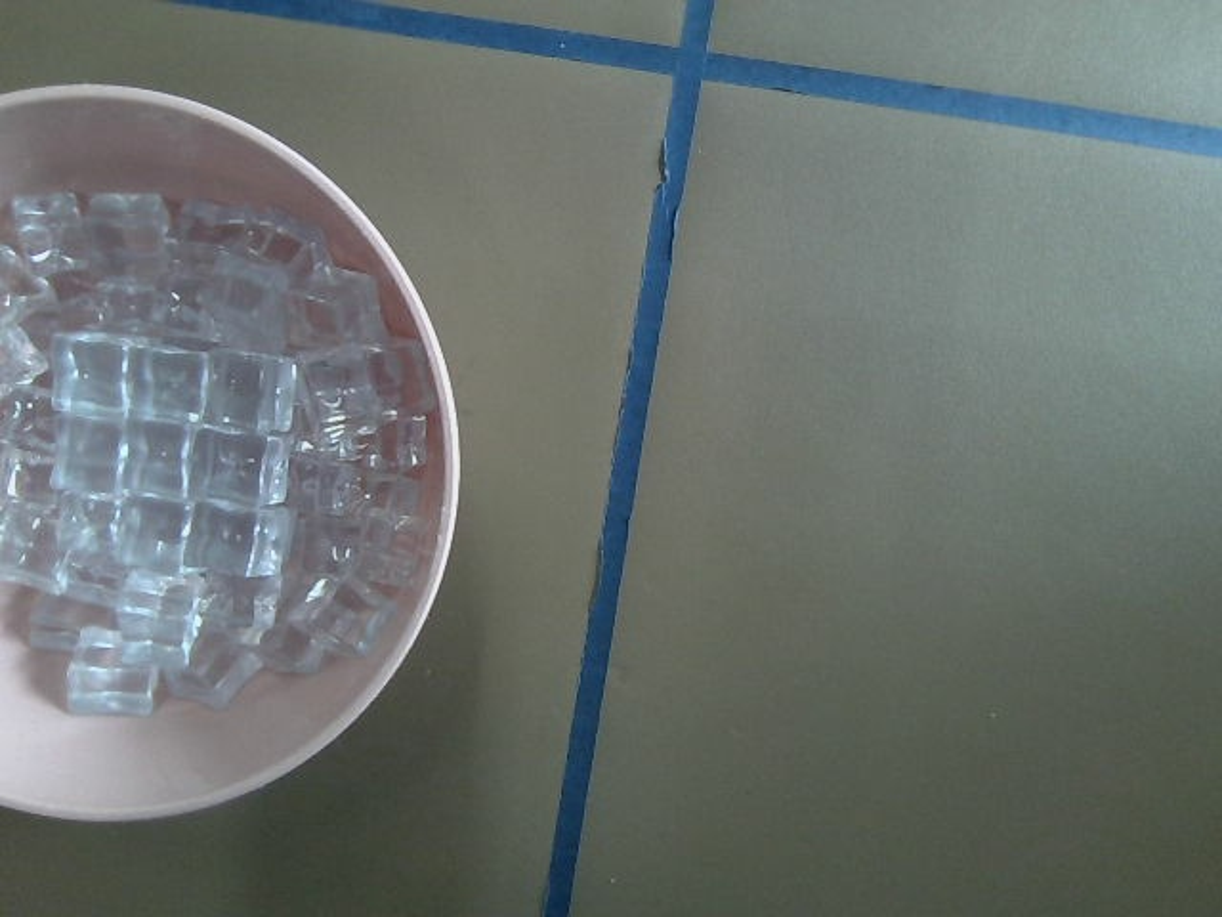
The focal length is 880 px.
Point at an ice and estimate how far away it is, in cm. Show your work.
Location: (111, 673)
Edge pixels: (69, 670), (157, 670)
Span in the image = 157 - 69 = 88 px
True span ≈ 2.8 cm
Distance from the camera = focal length * true span / span in the image = 880 * 2.8 / 88 = 28.0 cm
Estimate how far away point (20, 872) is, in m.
0.347
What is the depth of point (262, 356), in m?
0.280
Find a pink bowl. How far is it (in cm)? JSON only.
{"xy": [83, 138], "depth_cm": 25.6}
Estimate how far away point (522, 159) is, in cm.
32.7
